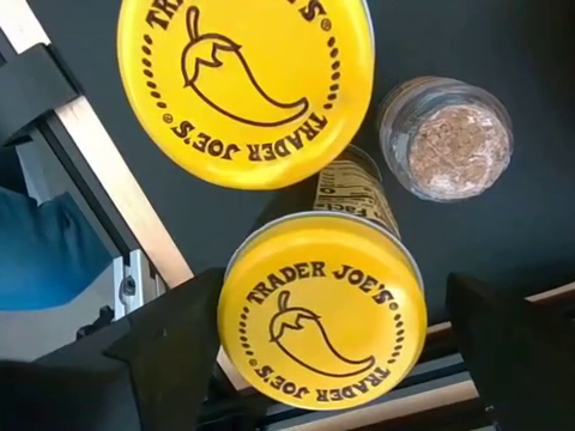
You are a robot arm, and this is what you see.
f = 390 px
Query: Between the surface at column 101, row 72 and the yellow-lidded jar near column 321, row 314, which is nearer the lens?
Result: The yellow-lidded jar near column 321, row 314.
Query: Please compare the surface at column 494, row 26 and the surface at column 397, row 303 and say which is nearer to the camera.
Result: The surface at column 397, row 303.
Query: the surface at column 60, row 212 further than 90 centimetres from cam
Result: No.
Query: From the camera, how far is the surface at column 221, row 149 in centimeters? No need to be exact.
Result: About 8 centimetres.
Query: Along the camera's optical axis, how much farther is the surface at column 561, row 296 than the surface at column 318, row 248 in centimeters? No need to be exact.
Result: About 11 centimetres.
